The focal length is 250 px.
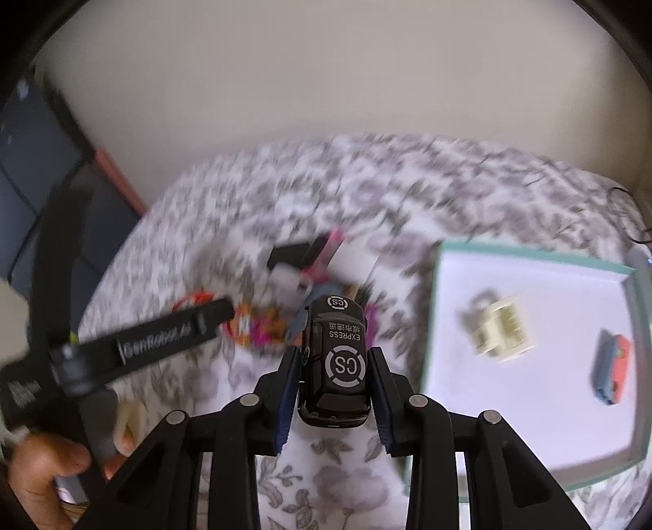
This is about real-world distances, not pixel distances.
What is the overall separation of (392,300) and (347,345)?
0.150 metres

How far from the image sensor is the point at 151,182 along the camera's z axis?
96.8cm

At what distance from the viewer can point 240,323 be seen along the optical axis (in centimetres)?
24.8

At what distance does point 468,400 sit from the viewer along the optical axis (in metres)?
0.173

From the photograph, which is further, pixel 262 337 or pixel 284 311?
pixel 284 311

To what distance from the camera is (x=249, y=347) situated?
26.5 cm

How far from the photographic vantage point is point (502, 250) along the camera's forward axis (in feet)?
0.676

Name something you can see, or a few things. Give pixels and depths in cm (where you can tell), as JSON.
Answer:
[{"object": "black toy car", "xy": [336, 363], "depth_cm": 10.0}, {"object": "cream hair clip", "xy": [499, 330], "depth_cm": 17.1}, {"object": "bedspread", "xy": [245, 204], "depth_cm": 42.4}, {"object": "green-rimmed white tray", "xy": [438, 310]}]

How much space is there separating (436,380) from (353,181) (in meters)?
0.303

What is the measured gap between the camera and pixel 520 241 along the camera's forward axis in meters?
0.226

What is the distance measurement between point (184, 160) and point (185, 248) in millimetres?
592

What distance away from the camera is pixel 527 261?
0.663ft

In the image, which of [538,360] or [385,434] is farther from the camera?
[538,360]

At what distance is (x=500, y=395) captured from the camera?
6.47 inches

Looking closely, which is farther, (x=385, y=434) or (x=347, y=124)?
(x=347, y=124)

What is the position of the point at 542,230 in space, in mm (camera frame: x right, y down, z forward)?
(265, -72, 224)

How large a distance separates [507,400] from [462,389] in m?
0.046

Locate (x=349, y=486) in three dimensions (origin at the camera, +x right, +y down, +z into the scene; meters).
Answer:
(0.016, 0.169, 0.164)
